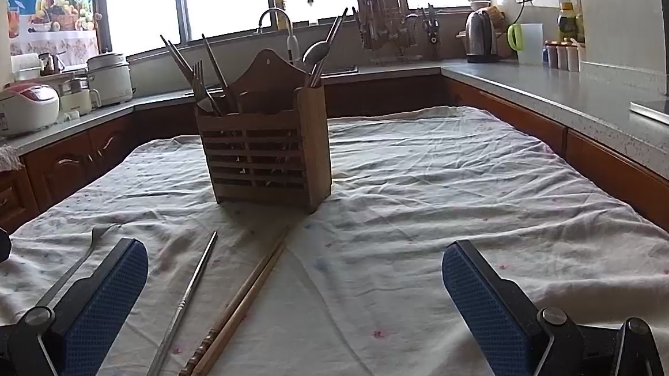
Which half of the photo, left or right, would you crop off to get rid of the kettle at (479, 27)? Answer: right
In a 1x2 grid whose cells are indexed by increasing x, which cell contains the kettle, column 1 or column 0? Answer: column 1
